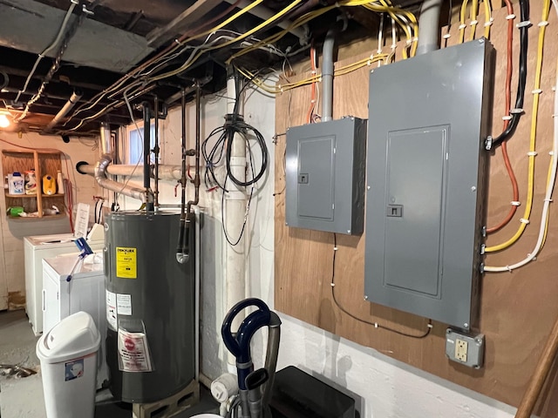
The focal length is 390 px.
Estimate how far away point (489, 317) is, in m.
1.253
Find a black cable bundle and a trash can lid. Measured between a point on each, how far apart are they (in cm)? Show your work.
Black cable bundle: pixel (226, 152), depth ≈ 204.0 cm
Trash can lid: pixel (69, 339), depth ≈ 196.5 cm
Offset in the image plane ≈ 122.2 cm
Depth offset = 204.0 − 196.5 = 7.5 cm
Total distance = √(offset in the image plane² + depth offset²) = √(122.2² + 7.5²) = 122.4 cm
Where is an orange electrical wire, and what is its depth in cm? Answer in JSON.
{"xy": [312, 84], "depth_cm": 165.6}
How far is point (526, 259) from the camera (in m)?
1.181
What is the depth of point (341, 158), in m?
1.476
